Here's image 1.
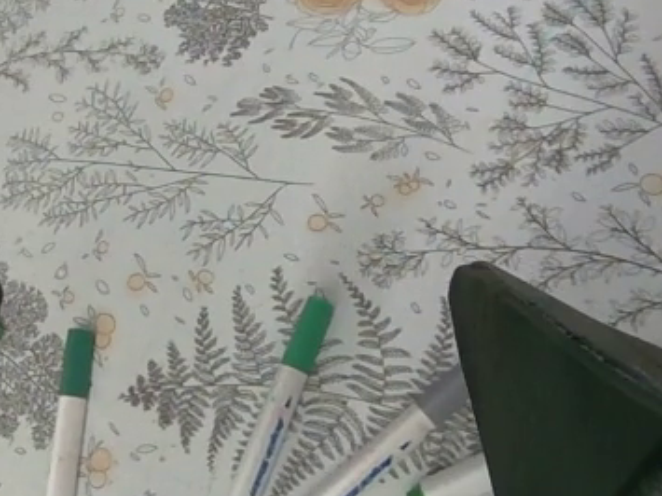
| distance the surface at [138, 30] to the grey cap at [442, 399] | 10 inches |
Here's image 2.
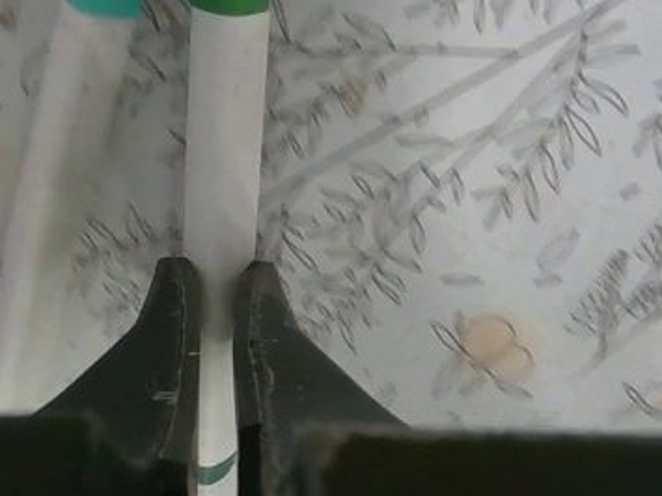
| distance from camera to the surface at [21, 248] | 6 inches |
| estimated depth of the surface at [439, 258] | 6 inches |
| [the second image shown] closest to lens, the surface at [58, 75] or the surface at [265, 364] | The surface at [265, 364] |
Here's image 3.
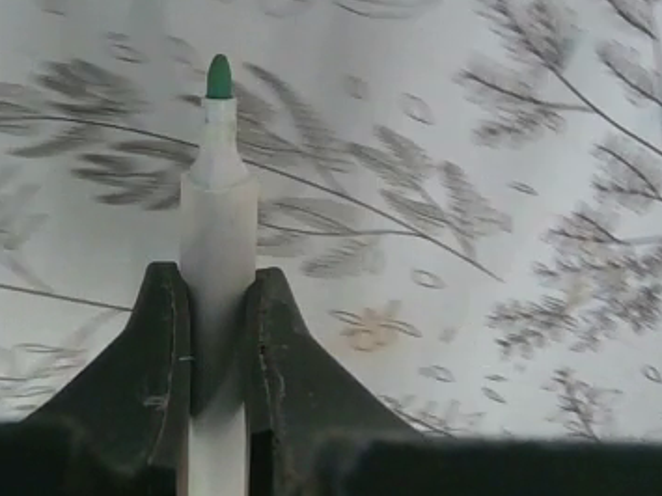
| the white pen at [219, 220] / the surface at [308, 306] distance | 2 inches |
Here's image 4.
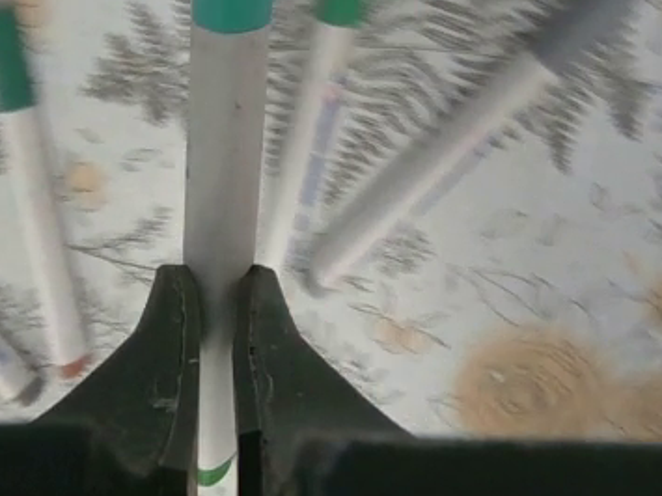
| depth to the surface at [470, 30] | 9 inches |
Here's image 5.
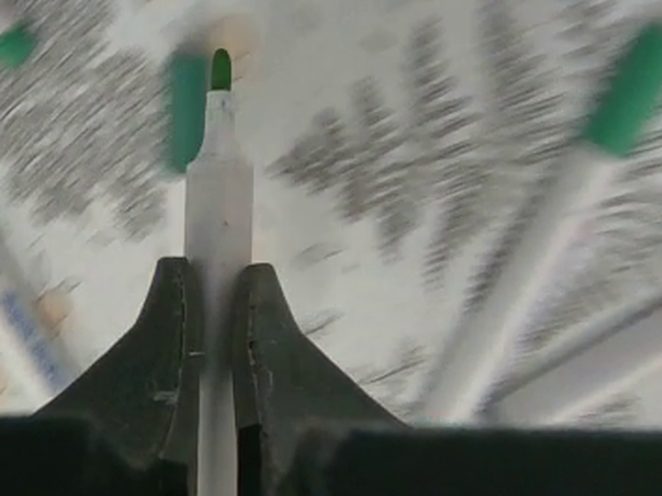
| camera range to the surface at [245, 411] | 3 inches |
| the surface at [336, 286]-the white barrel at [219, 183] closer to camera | The white barrel at [219, 183] |
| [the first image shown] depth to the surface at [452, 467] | 12 inches |
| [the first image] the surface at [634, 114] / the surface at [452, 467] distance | 6 inches |
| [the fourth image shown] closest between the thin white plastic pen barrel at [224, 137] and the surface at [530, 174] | The thin white plastic pen barrel at [224, 137] |
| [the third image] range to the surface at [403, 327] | 7 inches |
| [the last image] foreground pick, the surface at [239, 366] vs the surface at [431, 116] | The surface at [239, 366] |
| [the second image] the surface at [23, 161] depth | 6 inches |
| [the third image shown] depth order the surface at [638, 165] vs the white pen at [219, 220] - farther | The surface at [638, 165] |
